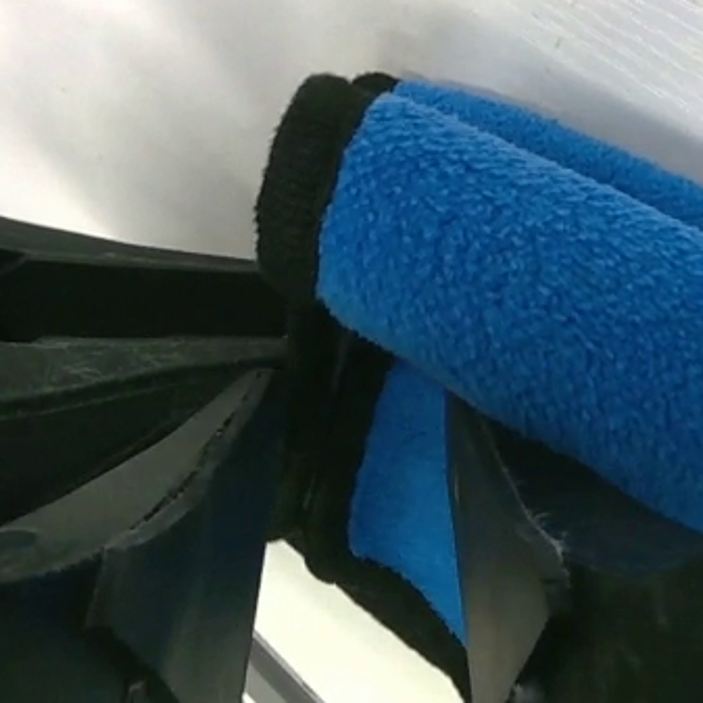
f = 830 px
Question: Is the gripper to the left of the blue towel near [658, 336] in the image? (Y/N)
Answer: Y

Question: Can you tell how far the blue towel near [658, 336] is from the camera, in mm?
Answer: 89 millimeters

